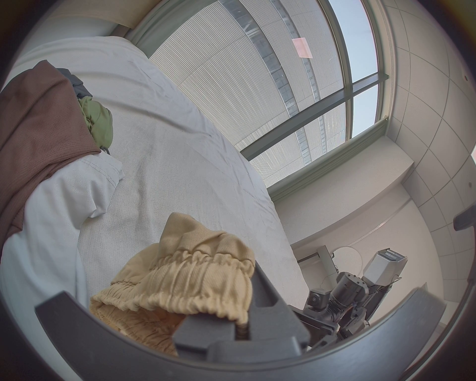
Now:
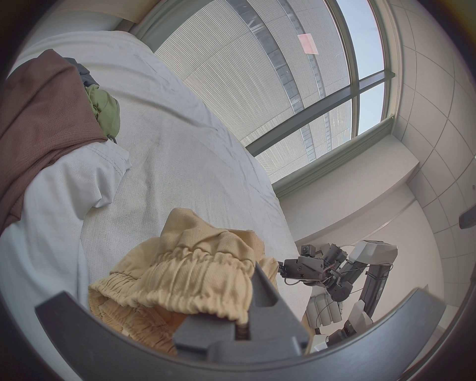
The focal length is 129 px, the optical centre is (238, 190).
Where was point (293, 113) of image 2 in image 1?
[288, 116]
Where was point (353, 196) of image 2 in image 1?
[348, 197]
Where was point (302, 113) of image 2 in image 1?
[297, 117]
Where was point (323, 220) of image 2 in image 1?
[319, 222]
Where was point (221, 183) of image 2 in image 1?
[214, 189]
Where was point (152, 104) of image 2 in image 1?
[145, 112]
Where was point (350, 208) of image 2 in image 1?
[346, 210]
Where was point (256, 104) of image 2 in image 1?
[250, 109]
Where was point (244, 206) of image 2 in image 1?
[237, 212]
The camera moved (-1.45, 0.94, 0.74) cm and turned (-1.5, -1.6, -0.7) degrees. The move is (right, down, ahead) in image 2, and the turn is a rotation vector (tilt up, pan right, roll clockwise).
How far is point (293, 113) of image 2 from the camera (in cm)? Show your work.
Same point in image 1: (288, 116)
Lens distortion: too large to triangulate
Depth by eye: about 123.9 cm
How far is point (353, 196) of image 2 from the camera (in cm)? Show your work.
Same point in image 1: (348, 197)
Lens distortion: too large to triangulate
Depth by eye: about 156.6 cm
